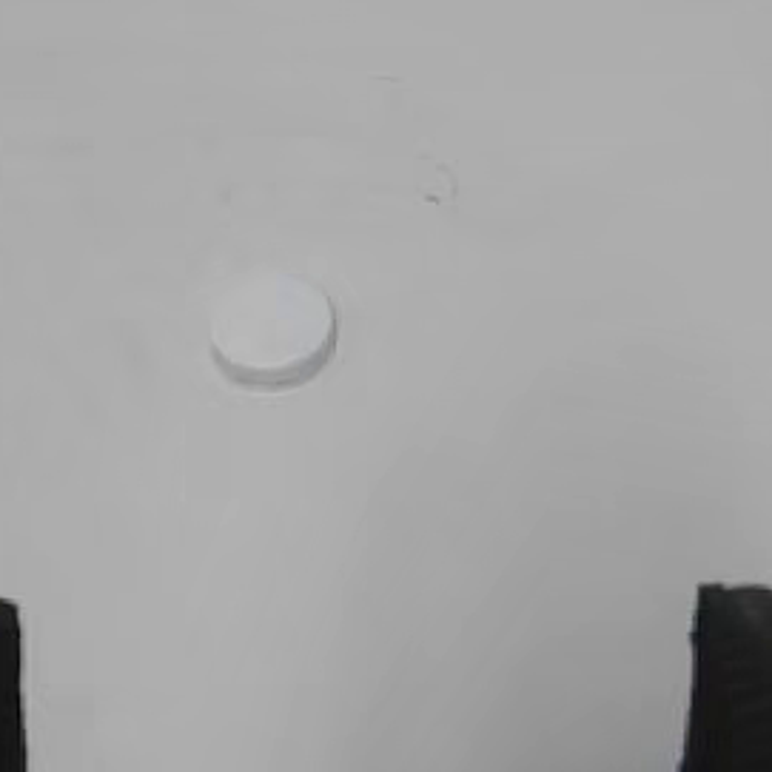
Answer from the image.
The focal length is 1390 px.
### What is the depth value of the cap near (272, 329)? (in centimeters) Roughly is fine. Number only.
43

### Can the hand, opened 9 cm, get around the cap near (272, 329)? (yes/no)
yes

